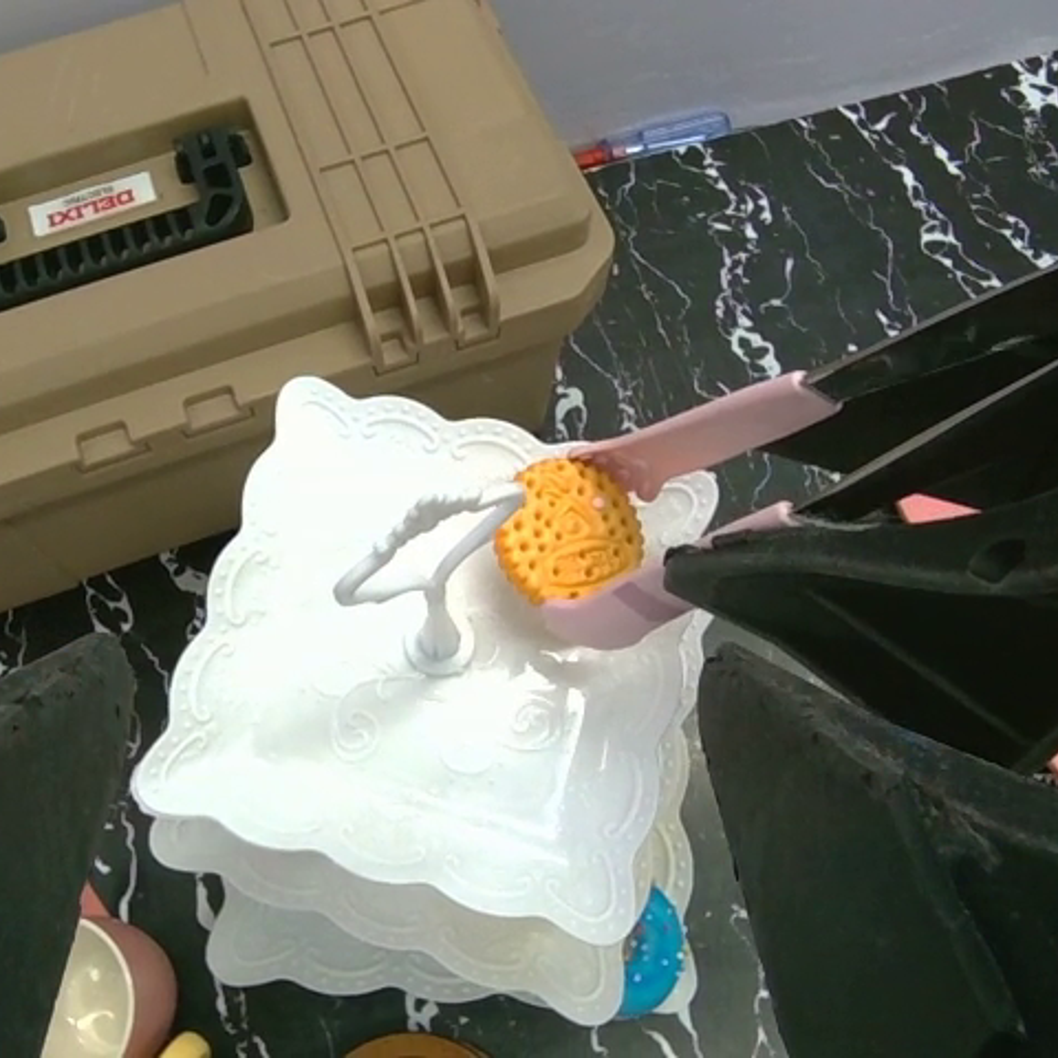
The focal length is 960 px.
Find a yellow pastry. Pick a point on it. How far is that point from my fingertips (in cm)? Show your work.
Where the fingertips would meet: at (410, 652), depth ≈ 14.9 cm
Yellow pastry: at (567, 530), depth ≈ 27.4 cm
Ahead = object depth - fingertip depth = 27.4 - 14.9 = 12.5 cm
Right of the fingertips ≈ 4.3 cm
Down from the fingertips ≈ -2.0 cm
Total distance = √(ahead² + right² + down²) = √(12.5² + 4.3² + (-2.0)²) = 13.4 cm
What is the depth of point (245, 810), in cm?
27.2
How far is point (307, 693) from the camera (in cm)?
29.0
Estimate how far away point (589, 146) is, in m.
0.698
